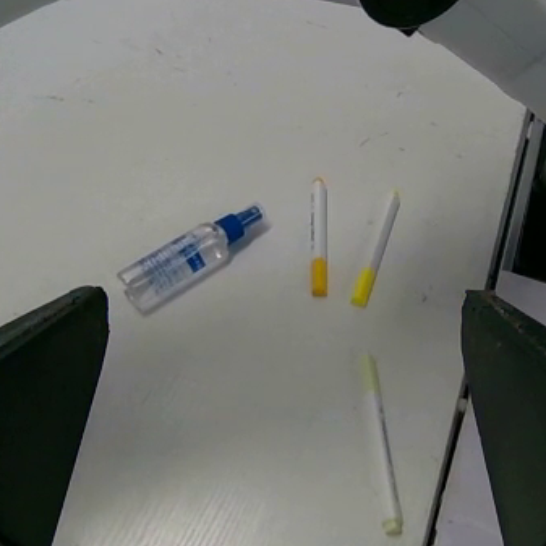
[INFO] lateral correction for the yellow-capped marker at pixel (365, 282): right
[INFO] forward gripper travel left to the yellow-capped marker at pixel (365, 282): 8 in
